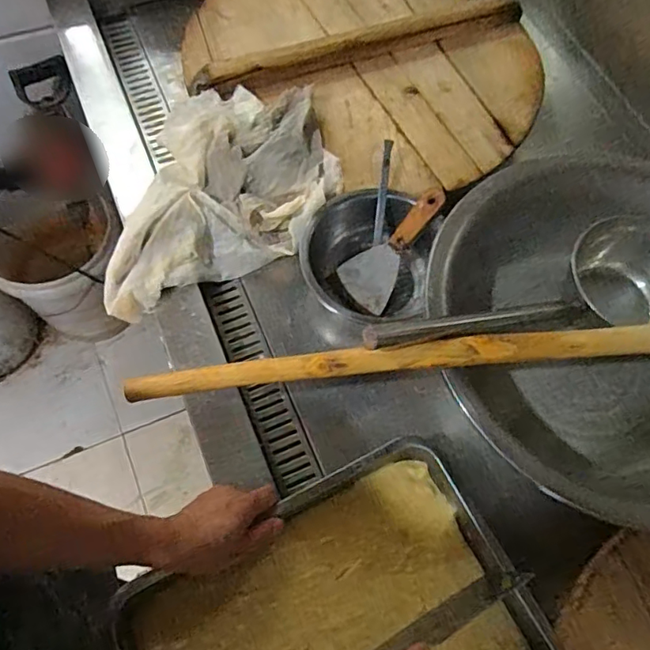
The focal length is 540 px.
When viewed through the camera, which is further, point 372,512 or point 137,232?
point 137,232

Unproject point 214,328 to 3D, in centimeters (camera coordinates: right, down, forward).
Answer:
(-15.0, 0.6, 73.0)

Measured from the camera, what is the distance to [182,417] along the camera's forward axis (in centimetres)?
148.6

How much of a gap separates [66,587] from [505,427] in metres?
0.52

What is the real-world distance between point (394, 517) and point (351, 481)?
0.198ft

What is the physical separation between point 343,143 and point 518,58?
33.0cm

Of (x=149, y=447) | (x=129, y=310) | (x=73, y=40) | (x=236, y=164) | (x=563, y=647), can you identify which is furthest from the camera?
(x=149, y=447)

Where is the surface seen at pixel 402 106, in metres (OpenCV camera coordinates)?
(0.121, -0.339, 0.847)

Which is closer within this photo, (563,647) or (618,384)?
(563,647)

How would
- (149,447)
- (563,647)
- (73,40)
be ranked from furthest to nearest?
(149,447) → (73,40) → (563,647)

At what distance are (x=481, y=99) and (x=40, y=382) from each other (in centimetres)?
135.2

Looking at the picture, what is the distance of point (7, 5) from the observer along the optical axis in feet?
3.36

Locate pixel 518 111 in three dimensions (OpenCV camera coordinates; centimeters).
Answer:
(29.8, -32.8, 84.1)

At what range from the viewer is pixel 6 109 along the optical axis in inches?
46.76

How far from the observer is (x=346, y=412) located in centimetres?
70.9

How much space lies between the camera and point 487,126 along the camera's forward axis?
83.1 cm

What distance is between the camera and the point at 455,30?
0.91m

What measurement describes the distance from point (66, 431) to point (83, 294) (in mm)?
414

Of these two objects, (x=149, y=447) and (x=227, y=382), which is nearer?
(x=227, y=382)

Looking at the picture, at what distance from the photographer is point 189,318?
0.70 metres

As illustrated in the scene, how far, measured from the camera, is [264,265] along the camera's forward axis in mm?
779

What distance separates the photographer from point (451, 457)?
68.9 cm

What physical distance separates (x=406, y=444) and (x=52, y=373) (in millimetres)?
1277
